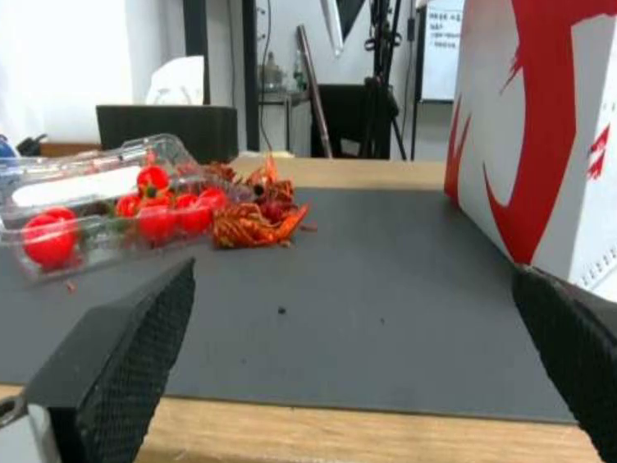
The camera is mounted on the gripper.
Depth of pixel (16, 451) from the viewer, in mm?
63 millimetres.

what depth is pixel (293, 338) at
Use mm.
227 millimetres.

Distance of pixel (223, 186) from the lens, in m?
0.427 metres.

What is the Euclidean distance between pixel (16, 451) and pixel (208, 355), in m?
0.156 metres.

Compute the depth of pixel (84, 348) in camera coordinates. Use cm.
8.2 centimetres.

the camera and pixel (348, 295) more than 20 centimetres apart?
Yep.

